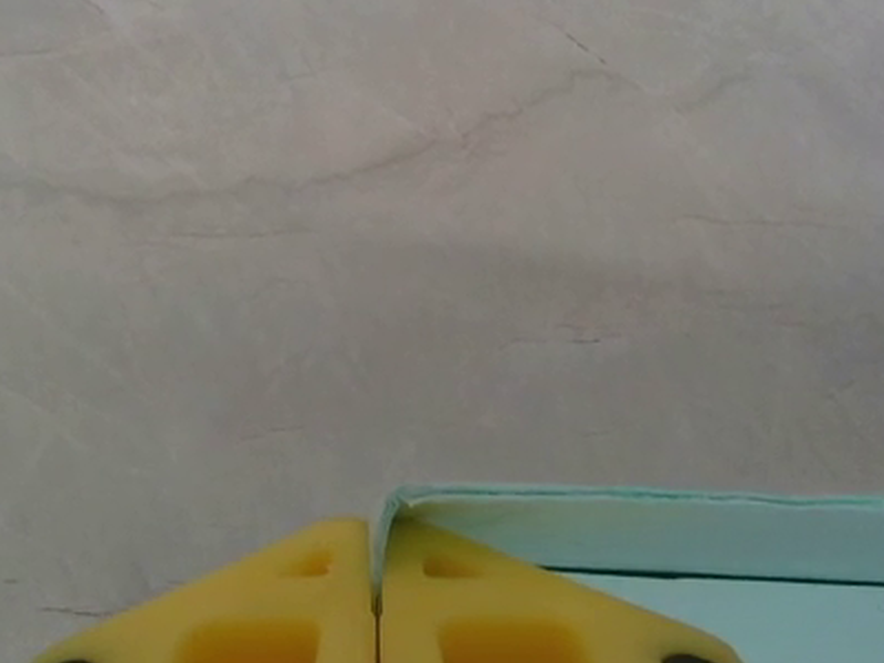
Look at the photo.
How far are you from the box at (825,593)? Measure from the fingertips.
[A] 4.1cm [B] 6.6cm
[B] 6.6cm
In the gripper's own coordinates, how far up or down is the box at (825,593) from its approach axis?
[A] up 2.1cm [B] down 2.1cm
[B] down 2.1cm
